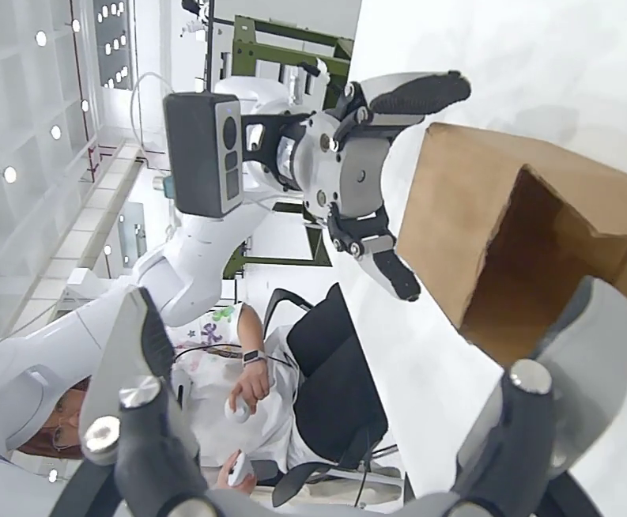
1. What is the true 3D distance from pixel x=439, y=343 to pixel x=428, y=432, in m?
roughly 0.094 m
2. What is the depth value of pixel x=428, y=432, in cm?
roughly 35.6 cm
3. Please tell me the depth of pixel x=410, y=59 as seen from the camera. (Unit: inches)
roughly 14.8 in
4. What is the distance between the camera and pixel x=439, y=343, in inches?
roughly 13.4 in
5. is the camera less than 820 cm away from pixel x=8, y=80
yes
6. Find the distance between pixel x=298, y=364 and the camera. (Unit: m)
roughly 0.971 m
